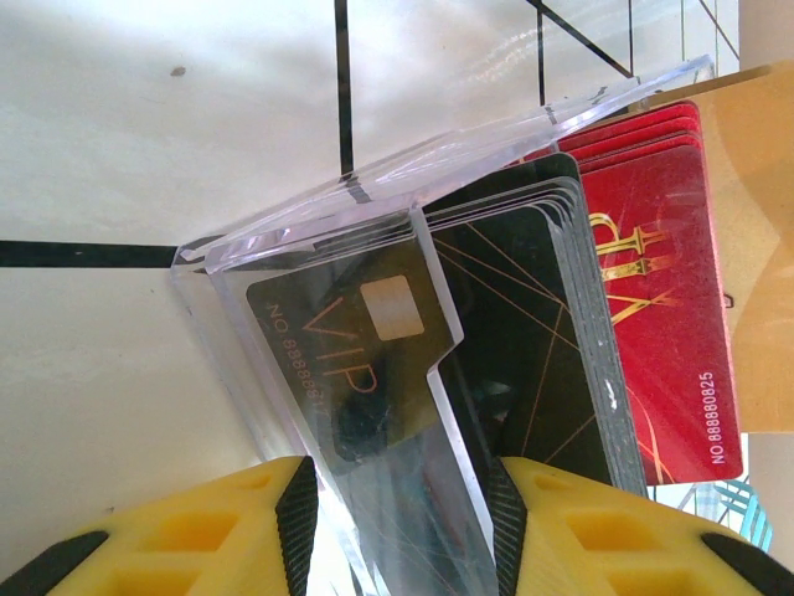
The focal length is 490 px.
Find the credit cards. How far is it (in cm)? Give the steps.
Pixel: (645, 311)
Opposite edges: (627, 119), (720, 478)
Span in the image = sqrt((720 - 627)**2 + (478 - 119)**2) = 371 px
True span ~ 8.6 cm
Depth = focal length * true span / span in the image = 490 * 8.6 / 371 = 11.4 cm
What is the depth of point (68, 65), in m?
0.078
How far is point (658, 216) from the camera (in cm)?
10.3
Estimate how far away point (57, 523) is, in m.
0.077
